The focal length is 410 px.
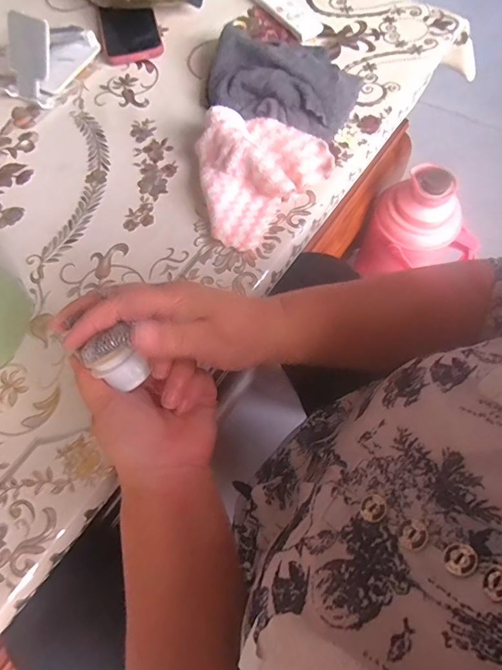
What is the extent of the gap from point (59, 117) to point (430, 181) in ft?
1.85

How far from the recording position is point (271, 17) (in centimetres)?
59.1

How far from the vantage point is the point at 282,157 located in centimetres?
47.4

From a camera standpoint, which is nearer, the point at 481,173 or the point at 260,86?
the point at 260,86

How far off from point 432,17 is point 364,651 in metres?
0.76

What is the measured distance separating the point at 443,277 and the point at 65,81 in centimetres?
56.6

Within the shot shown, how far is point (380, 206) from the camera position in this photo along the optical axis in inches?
30.14

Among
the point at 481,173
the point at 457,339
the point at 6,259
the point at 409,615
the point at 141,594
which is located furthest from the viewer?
the point at 481,173

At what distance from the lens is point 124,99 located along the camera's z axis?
538 mm

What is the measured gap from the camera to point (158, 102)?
537 mm

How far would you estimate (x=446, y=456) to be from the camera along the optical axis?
21.4cm

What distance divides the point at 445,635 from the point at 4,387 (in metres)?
0.40

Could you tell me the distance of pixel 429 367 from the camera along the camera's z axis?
10.26 inches

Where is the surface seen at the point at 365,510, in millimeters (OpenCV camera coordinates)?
(63, 97, 224)

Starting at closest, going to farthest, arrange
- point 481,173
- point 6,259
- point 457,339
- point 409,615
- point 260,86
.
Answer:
point 409,615 → point 457,339 → point 6,259 → point 260,86 → point 481,173

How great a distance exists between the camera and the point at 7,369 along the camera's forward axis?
1.334 feet

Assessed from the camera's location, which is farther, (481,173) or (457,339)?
(481,173)

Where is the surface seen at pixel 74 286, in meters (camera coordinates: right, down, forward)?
(-0.190, -0.052, 0.438)

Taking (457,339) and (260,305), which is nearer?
(260,305)

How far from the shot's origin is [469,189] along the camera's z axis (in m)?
1.38

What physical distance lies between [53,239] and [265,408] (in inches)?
24.39

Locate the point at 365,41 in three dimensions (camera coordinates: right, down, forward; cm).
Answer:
(16.1, -41.2, 57.2)

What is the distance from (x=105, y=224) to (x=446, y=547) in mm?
440
